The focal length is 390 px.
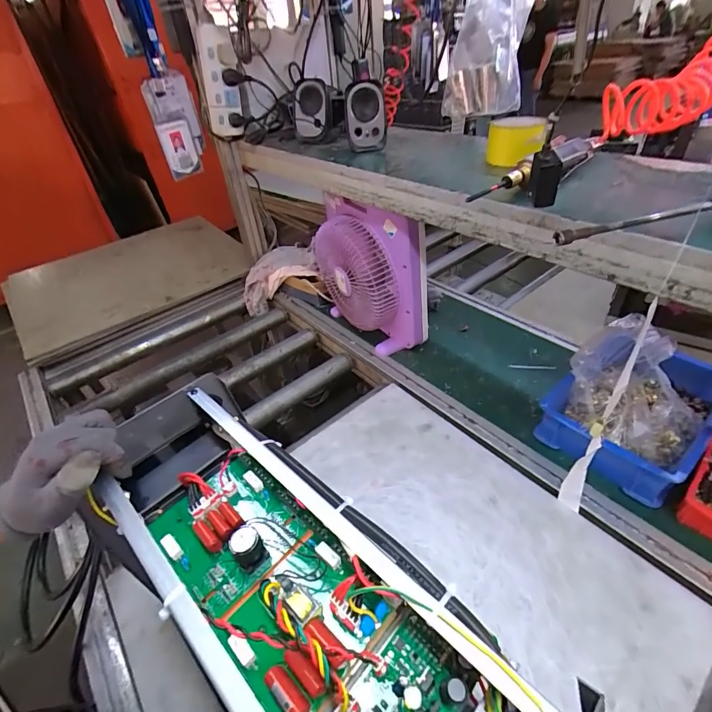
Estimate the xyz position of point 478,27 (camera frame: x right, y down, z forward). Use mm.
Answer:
(242, -650, 772)

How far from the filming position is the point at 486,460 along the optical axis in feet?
2.196

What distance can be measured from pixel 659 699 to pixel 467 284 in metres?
1.007

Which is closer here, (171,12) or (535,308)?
(171,12)

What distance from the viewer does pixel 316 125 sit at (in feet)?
2.833

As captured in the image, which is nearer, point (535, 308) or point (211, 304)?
point (535, 308)

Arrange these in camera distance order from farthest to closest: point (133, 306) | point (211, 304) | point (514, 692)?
point (133, 306) → point (211, 304) → point (514, 692)

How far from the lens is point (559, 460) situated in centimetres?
68.3

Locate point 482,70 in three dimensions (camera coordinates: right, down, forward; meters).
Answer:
(0.256, -0.578, 0.789)

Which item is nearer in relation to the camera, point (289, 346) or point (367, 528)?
point (367, 528)

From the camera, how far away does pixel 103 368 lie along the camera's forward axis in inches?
41.22

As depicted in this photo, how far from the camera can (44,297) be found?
1.406 metres

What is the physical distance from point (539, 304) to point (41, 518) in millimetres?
1108

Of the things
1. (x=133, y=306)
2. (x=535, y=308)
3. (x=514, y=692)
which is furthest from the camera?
(x=133, y=306)

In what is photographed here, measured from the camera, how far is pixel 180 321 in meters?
1.181

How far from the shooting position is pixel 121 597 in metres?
0.554

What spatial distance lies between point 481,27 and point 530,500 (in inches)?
35.24

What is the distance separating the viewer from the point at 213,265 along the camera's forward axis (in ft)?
4.408

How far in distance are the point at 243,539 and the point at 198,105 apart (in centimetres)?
110.1

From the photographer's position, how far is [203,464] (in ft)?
1.370

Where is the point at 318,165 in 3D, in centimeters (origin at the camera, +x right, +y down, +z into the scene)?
(-7.5, -37.8, 77.6)

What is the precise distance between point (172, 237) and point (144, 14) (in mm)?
906

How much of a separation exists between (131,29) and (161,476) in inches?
31.96
